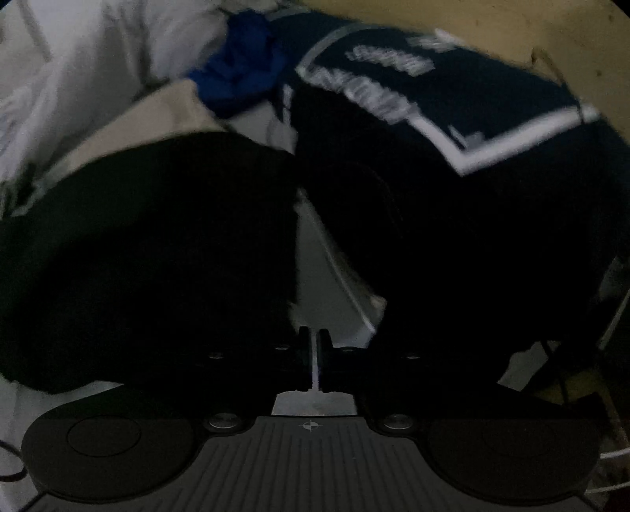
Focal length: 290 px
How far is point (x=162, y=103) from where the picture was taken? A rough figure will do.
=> In this image, the depth of point (x=162, y=103) is roughly 345mm.
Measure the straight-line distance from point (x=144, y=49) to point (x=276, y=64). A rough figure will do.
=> A string stretched from point (x=144, y=49) to point (x=276, y=64) would measure 402mm.
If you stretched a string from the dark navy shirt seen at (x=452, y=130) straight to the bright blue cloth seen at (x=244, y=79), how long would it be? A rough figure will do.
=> Going straight from the dark navy shirt seen at (x=452, y=130) to the bright blue cloth seen at (x=244, y=79) covers 515mm.
